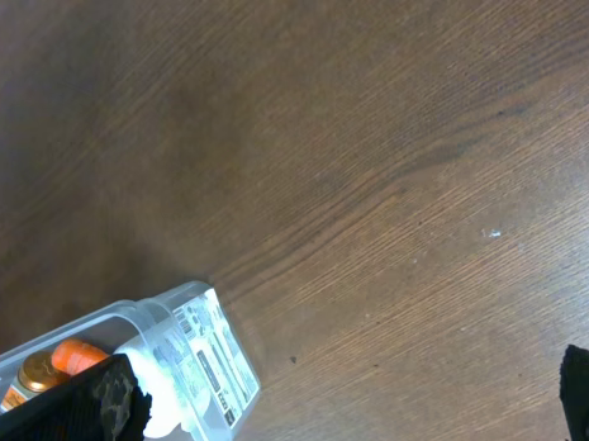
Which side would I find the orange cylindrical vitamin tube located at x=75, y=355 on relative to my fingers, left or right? I'd say left.
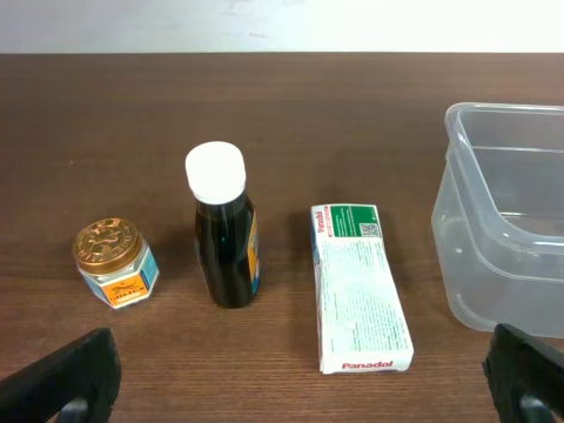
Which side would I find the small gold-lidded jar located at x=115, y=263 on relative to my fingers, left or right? I'd say left.
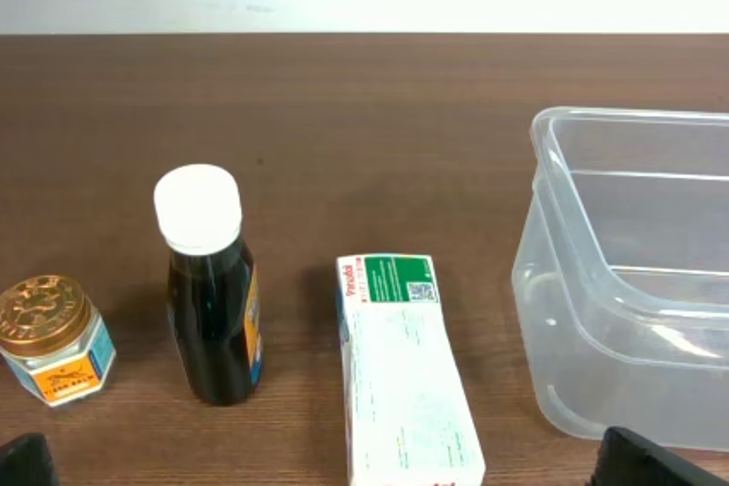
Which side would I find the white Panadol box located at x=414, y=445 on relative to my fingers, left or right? I'd say right.
